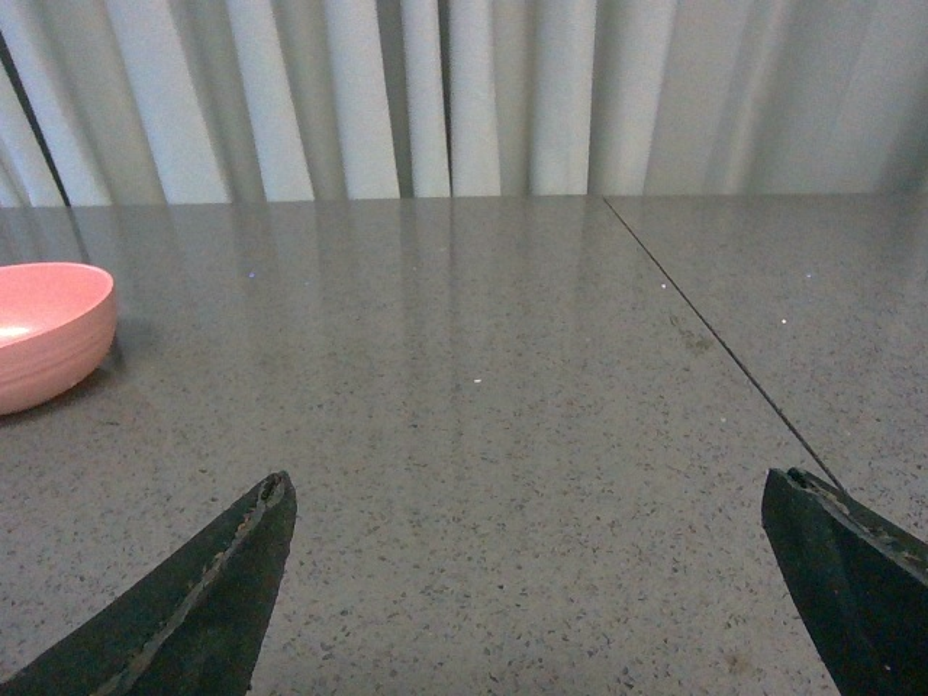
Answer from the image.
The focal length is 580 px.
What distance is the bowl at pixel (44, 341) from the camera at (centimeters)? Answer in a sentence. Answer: It's 29.3 centimetres away.
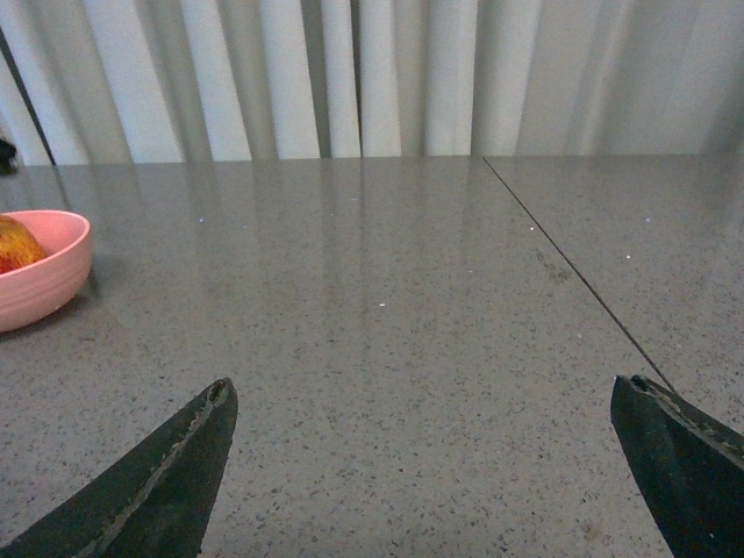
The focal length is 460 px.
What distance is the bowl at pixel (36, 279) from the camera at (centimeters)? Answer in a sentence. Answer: It's 29.7 centimetres away.
